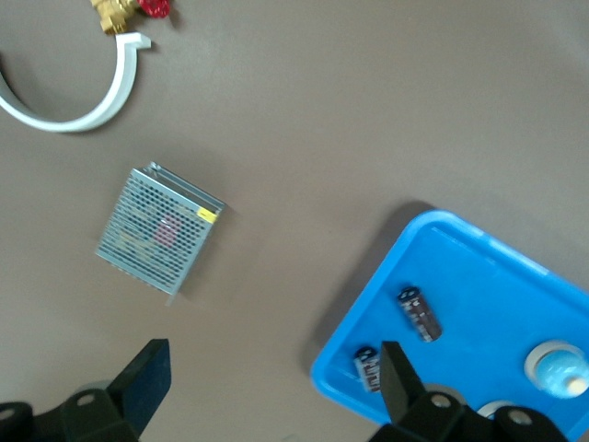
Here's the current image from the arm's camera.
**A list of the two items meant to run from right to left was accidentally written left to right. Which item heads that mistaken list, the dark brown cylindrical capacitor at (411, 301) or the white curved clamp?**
The white curved clamp.

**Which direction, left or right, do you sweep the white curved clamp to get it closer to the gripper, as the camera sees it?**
Right.

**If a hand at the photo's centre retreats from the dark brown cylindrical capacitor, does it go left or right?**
Left.

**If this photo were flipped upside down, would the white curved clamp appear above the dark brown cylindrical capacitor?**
No.

